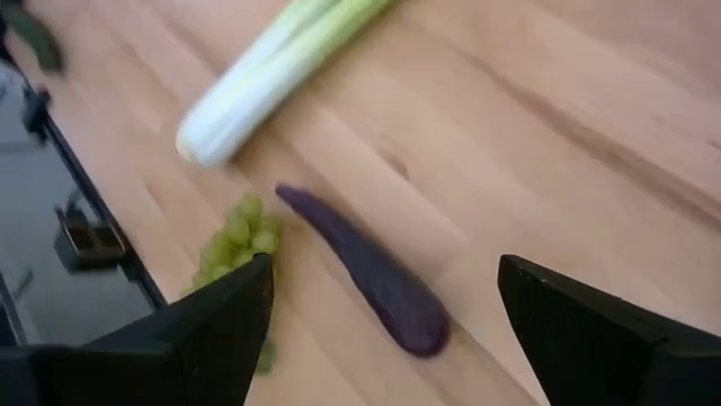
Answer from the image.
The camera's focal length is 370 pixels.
- Estimate the depth separation of the point at [352, 86] relative to the slim purple aubergine @ [366, 271]. Answer in cm. Answer in JSON.
- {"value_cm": 4.9}
- Estimate the depth separation of the point at [635, 169] relative to the point at [624, 387]. Answer in cm. Answer in JSON.
- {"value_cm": 14.5}
- The point at [372, 302] is how far from the camera? Answer in cm. Answer in JSON.
- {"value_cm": 23.3}
- I want to know how far the point at [593, 64] is from the camera. Answer in cm. Answer in JSON.
- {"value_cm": 22.0}
- How far back from the lens is the point at [657, 43]? Answer in cm. Answer in JSON.
- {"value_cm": 20.8}
